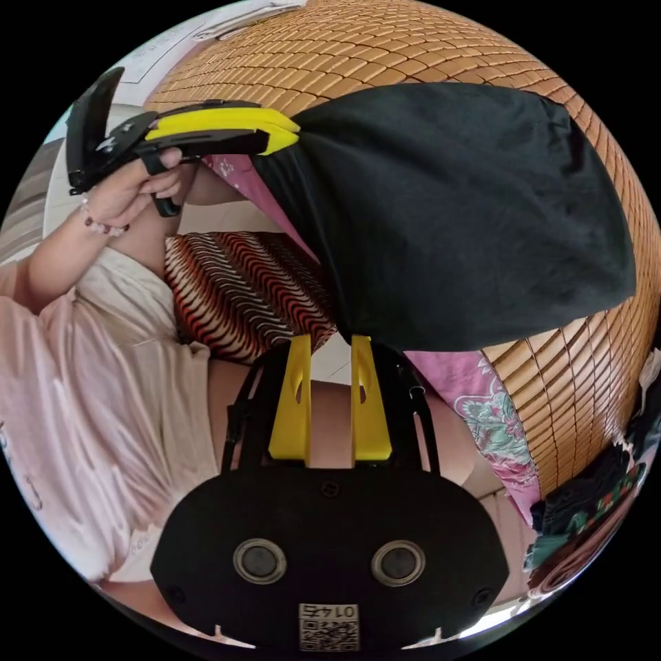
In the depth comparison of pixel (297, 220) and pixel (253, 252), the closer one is pixel (297, 220).
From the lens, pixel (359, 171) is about 109 millimetres away.
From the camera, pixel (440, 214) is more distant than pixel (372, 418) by 34 millimetres.
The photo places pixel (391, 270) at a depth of 134 millimetres.
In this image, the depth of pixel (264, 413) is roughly 71 millimetres.
